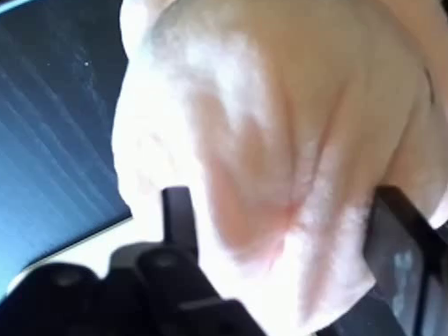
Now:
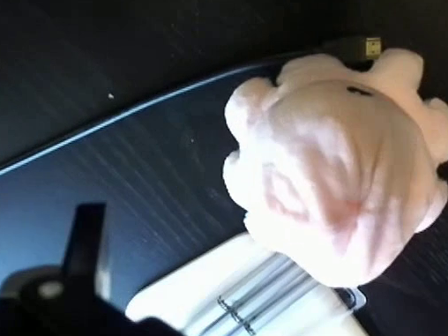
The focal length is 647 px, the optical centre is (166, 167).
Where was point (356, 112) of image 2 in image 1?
[297, 28]
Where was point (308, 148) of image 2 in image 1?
[198, 93]
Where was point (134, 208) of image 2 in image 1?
[11, 157]
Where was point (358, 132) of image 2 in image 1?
[293, 71]
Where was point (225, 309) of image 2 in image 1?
hidden
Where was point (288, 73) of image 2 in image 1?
out of view
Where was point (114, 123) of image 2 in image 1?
out of view
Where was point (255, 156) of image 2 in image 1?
[123, 102]
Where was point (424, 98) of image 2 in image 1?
out of view
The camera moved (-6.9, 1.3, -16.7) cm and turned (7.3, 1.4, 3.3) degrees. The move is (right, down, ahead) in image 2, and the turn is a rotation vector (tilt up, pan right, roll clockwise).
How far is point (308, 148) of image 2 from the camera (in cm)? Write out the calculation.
Match in image 1: (198, 93)
Lens distortion: small
With the camera's turn undone = (198, 93) rotated by (-7.3, -1.4, -3.3) degrees = (180, 174)
Shift in x = 180 - 308 = -128 px
Pixels from centre = 180 - 166 = 14 px
Depth = (focal length * move right - pixels from centre * move ahead) / shift = (647 * (-6.9) - 14 * (-16.7)) / (-128) = (-4464.3 - (-233.8)) / (-128) = -4230.5 / (-128) = 33.1 cm
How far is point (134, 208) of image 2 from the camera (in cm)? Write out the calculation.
Match in image 1: (11, 157)
Lens distortion: small
With the camera's turn undone = (11, 157) rotated by (-7.3, -1.4, -3.3) degrees = (-5, 249)
Shift in x = -5 - 134 = -139 px
Pixels from centre = -5 - 166 = -171 px
Depth = (focal length * move right - pixels from centre * move ahead) / shift = (647 * (-6.9) - (-171) * (-16.7)) / (-139) = (-4464.3 - 2855.7) / (-139) = -7320 / (-139) = 52.7 cm
